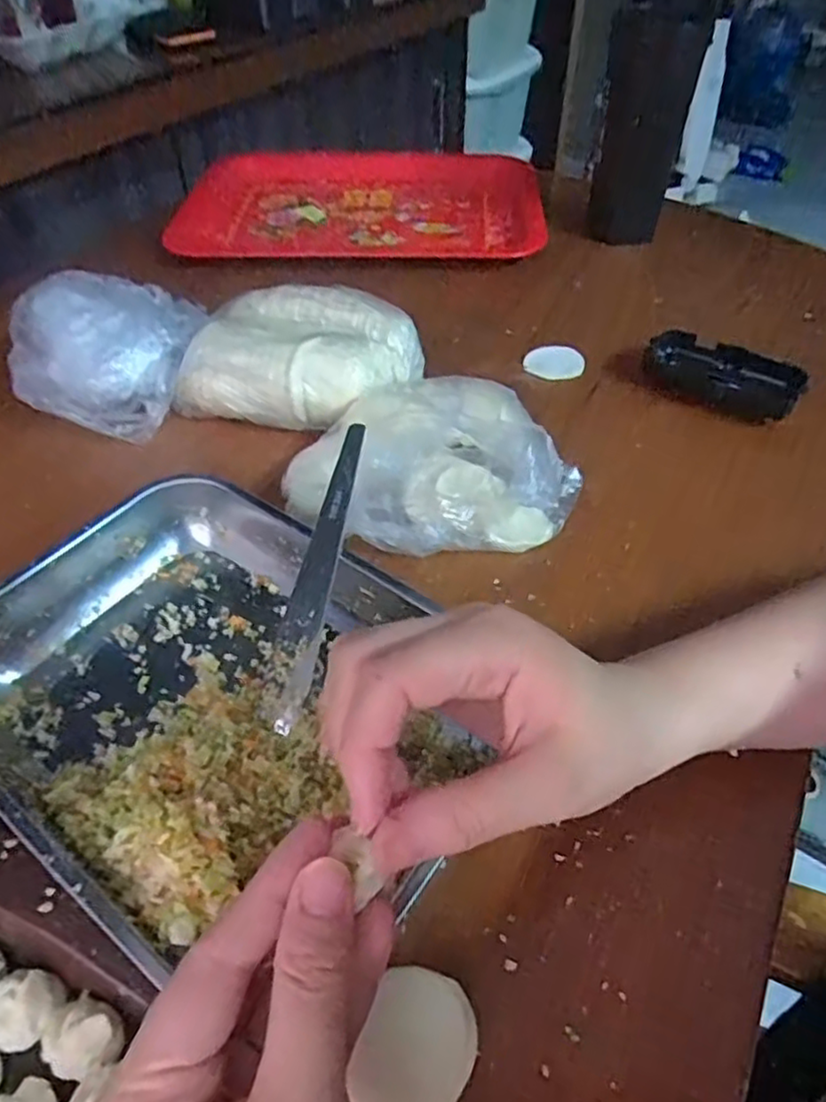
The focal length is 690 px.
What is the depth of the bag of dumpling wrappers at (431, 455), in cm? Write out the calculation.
Edge pixels: (282, 488), (582, 476)
Physical size ≈ 18.6 cm
Apparent size = sqrt((582 - 282)^2 + (488 - 476)^2) = 300 px
Distance from the camera = focal length * physical size / apparent size = 690 * 18.6 / 300 = 42.8 cm
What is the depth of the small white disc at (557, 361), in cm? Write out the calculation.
Edge pixels: (521, 363), (585, 363)
Physical size ≈ 5.1 cm
Apparent size = 585 - 521 = 64 px
Distance from the camera = focal length * physical size / apparent size = 690 * 5.1 / 64 = 55.0 cm
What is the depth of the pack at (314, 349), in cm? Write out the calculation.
Edge pixels: (184, 354), (425, 365)
Physical size ≈ 17.6 cm
Apparent size = sqrt((425 - 184)^2 + (365 - 354)^2) = 241 px
Distance from the camera = focal length * physical size / apparent size = 690 * 17.6 / 241 = 50.4 cm
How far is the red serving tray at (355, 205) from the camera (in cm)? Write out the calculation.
Edge pixels: (171, 217), (546, 220)
Physical size ≈ 40.5 cm
Apparent size = sqrt((546 - 171)^2 + (220 - 217)^2) = 375 px
Distance from the camera = focal length * physical size / apparent size = 690 * 40.5 / 375 = 74.5 cm
